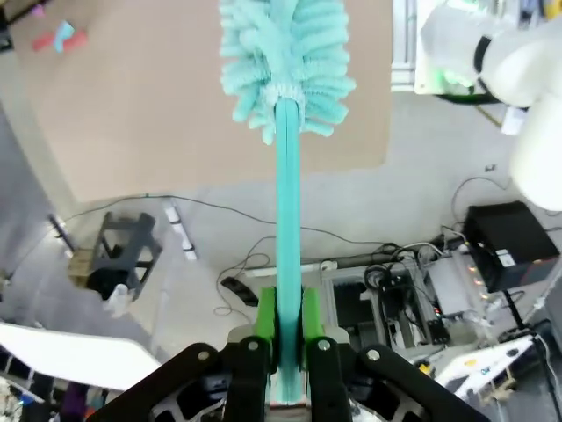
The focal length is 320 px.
> Is the surface at (255, 285) nearer the camera than the surface at (453, 183) is?
No.
> Is the surface at (11, 217) nearer the camera than the surface at (532, 88) is?
No.
> Is the surface at (133, 403) nearer the camera than the surface at (18, 277) is?
Yes.
> For this image, determine the depth of the surface at (162, 111). No need to be exact.
45 cm.
> In three-dimensional space, how far apart are the surface at (162, 111) and the surface at (133, 403)? No need to be exact.
46 cm.
